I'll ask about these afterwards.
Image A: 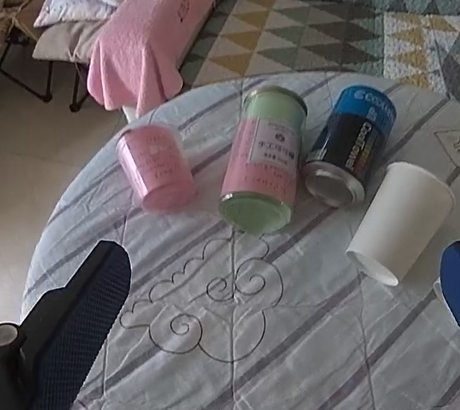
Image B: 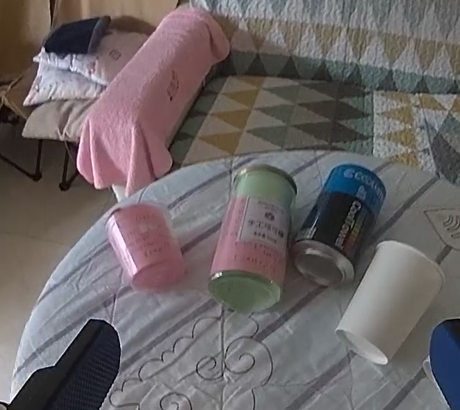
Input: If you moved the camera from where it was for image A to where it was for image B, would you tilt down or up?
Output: Up
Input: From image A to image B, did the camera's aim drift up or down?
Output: Up
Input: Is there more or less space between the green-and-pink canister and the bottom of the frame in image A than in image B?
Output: More
